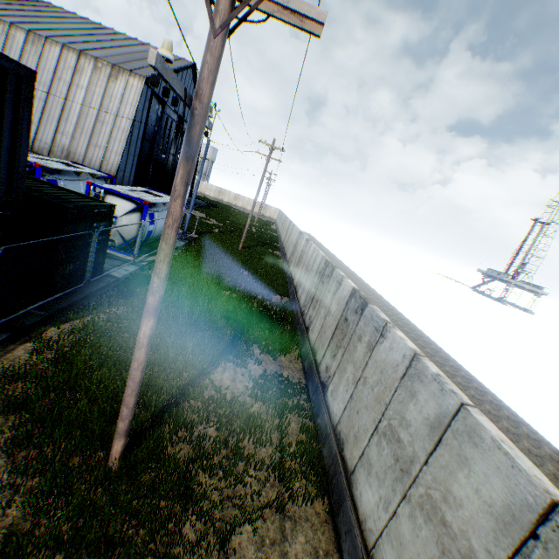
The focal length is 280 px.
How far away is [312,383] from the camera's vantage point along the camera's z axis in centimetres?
893

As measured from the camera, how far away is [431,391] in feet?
13.6

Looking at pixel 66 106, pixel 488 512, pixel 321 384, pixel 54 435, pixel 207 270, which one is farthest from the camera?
pixel 66 106

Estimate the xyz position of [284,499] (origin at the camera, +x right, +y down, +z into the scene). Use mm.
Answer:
(96, 4402, 5602)

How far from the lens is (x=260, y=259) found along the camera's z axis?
77.5ft

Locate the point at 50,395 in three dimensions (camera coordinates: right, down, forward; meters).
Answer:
(-4.74, 2.39, 5.78)

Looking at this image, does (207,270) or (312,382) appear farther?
(207,270)

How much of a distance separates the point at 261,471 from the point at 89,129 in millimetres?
30939

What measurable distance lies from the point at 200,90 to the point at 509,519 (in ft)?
18.4

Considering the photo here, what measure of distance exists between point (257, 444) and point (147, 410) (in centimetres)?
261

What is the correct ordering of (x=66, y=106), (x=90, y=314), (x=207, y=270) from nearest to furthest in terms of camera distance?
1. (x=90, y=314)
2. (x=207, y=270)
3. (x=66, y=106)

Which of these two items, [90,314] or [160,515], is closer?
[160,515]

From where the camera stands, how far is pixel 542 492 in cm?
253

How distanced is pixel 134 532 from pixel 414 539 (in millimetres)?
4005

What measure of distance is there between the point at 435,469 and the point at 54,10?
166ft

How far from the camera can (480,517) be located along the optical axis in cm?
296

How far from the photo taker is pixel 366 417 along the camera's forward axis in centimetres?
553

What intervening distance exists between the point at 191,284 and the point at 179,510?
936cm

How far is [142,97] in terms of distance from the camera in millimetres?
26484

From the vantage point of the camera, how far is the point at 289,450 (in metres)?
6.46

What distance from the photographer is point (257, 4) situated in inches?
130

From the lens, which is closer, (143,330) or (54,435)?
(143,330)

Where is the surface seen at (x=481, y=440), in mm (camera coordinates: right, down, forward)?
(2317, 1847, 3203)
